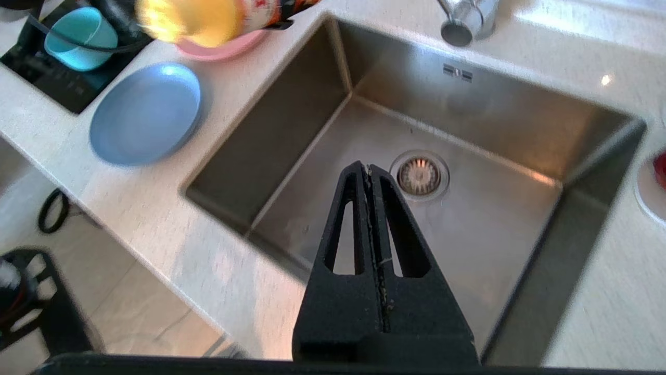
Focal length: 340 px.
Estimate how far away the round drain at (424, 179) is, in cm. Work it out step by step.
Physical size ≈ 11.0 cm
Endpoints: (408, 151), (434, 196)
Apparent size = √((434 − 408)² + (196 − 151)²) = 52 px
Distance = focal length × physical size ÷ apparent size = 340 × 11.0 ÷ 52 = 71.9 cm
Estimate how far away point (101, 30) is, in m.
0.653
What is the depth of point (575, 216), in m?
0.474
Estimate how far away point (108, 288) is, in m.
1.568
